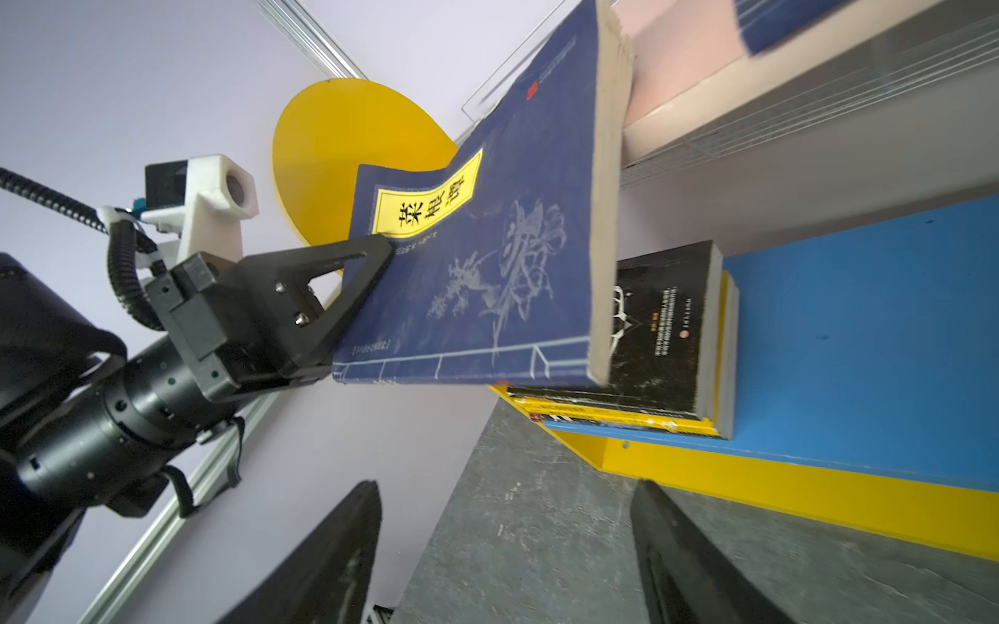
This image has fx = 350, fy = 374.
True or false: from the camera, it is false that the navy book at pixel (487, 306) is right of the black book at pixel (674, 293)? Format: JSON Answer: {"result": "true"}
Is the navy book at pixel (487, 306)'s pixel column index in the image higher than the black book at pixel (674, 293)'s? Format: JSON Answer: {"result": "no"}
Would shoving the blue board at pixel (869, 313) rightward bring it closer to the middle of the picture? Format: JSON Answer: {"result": "no"}
